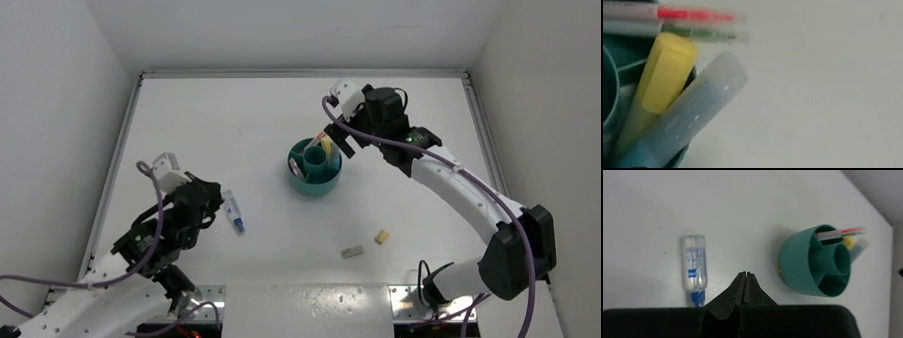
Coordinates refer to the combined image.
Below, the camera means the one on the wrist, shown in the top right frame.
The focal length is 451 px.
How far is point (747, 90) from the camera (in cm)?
36.9
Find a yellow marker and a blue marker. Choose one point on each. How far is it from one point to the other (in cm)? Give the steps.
Yellow marker: at (657, 79), depth ~ 24.5 cm
Blue marker: at (686, 117), depth ~ 24.3 cm
Difference across the image ~ 2.6 cm
Depth difference = 24.5 - 24.3 = 0.2 cm
Straight-line distance = sqrt(difference across the image**2 + depth difference**2) = sqrt(2.6**2 + 0.2**2) = 2.6 cm
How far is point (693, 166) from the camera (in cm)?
34.7
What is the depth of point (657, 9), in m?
0.250
